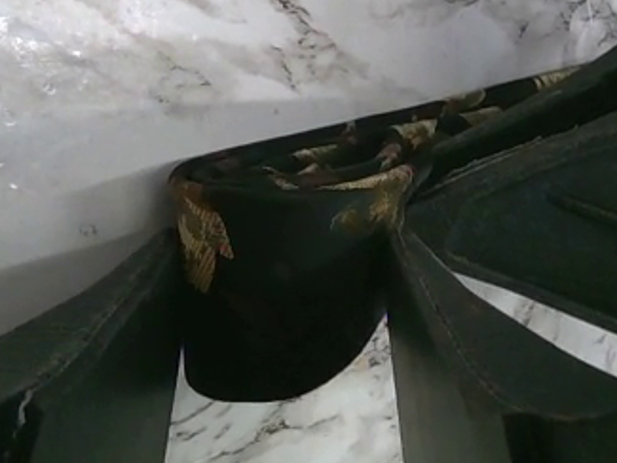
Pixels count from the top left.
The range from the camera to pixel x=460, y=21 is 223 millimeters.
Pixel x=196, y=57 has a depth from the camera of 153 millimeters.
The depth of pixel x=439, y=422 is 87 millimeters.
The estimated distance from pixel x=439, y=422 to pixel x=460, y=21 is 164 millimeters.
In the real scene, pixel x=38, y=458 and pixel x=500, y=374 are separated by 46 millimeters, point to point.
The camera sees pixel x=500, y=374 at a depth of 80 millimeters.
